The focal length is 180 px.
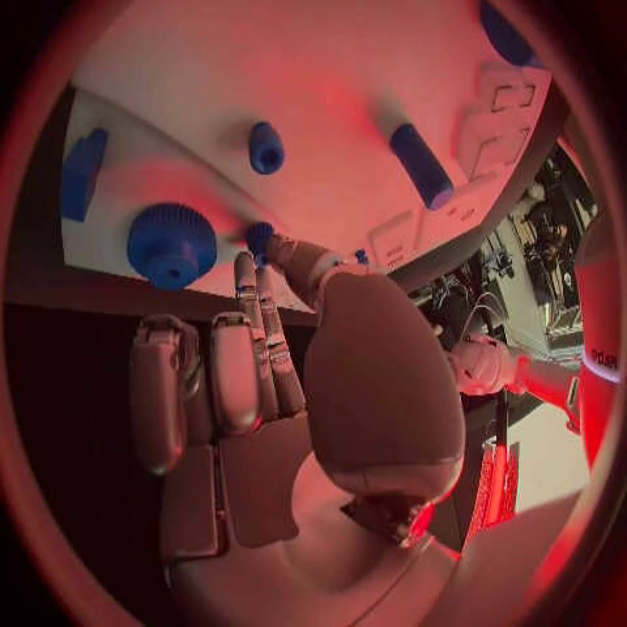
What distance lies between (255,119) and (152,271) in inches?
3.52

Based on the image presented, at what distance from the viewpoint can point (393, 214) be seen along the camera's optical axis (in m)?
0.148

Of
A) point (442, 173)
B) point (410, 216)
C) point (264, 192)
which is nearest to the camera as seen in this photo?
point (442, 173)

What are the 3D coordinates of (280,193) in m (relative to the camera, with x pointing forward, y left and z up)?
(0.091, 0.016, 0.054)

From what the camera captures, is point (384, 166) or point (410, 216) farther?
point (410, 216)

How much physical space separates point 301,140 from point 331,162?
22 mm

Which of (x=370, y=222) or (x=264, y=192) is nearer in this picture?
(x=264, y=192)

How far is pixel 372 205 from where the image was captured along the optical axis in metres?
0.128

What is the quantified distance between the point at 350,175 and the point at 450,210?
15.7 cm

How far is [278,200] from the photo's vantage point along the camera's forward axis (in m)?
0.095

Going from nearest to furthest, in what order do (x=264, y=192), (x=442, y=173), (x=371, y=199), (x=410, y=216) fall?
(x=442, y=173)
(x=264, y=192)
(x=371, y=199)
(x=410, y=216)

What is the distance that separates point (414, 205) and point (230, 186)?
0.158 meters

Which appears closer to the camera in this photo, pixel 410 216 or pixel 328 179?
pixel 328 179

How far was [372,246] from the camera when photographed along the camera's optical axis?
19.1 cm

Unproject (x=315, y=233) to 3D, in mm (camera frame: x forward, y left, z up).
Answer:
(143, -6, 54)

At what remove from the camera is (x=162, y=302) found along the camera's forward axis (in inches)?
6.13

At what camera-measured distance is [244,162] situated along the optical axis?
6.4cm

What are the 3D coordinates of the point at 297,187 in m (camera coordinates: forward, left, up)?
(0.091, 0.007, 0.058)

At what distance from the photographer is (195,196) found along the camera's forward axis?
75mm

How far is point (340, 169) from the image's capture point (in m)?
0.086

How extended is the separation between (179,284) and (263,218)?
0.070 meters

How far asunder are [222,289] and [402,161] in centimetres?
17.9

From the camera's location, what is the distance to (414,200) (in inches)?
5.20
